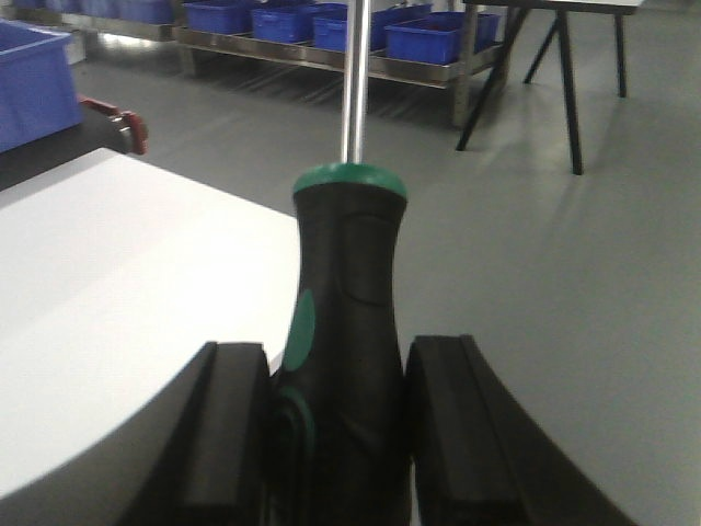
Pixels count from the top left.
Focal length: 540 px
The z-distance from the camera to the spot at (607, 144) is 2.6 m.
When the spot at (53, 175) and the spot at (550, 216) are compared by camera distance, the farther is the spot at (550, 216).
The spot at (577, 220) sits 2.1 m from the camera.
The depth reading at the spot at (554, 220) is 2.1 m.
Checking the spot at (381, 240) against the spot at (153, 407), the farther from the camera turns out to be the spot at (381, 240).
